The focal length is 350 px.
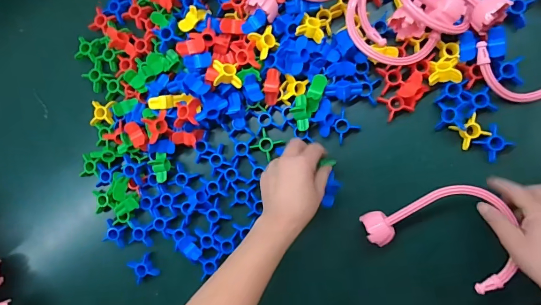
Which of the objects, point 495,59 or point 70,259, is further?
point 70,259

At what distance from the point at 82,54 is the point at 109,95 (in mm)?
92

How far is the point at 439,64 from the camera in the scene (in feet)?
1.674

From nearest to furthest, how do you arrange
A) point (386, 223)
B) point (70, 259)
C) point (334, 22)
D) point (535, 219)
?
point (535, 219), point (386, 223), point (334, 22), point (70, 259)

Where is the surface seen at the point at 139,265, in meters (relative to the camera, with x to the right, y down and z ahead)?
(-0.219, 0.189, 0.590)

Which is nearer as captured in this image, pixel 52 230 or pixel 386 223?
pixel 386 223

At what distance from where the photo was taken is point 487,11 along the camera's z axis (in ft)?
1.552

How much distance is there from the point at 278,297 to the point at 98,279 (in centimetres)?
33.6

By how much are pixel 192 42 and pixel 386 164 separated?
1.177 ft

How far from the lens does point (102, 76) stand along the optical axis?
24.09 inches

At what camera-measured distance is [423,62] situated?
0.529 metres

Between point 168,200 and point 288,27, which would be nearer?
point 288,27

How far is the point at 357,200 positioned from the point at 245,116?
23.0 cm

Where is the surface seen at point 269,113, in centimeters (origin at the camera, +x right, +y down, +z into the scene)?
(-0.1, -6.3, 56.6)

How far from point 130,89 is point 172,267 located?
1.031 feet

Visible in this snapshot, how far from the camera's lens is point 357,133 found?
0.565m

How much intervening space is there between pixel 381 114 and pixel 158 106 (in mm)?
354

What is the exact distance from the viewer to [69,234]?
666mm

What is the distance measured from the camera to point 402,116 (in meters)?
0.548

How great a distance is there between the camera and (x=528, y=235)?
1.355 ft

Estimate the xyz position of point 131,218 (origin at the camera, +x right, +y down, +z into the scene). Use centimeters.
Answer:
(-23.7, 11.3, 60.4)

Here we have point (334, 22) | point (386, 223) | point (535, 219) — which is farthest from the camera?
point (334, 22)

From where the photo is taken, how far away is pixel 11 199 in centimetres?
67.1
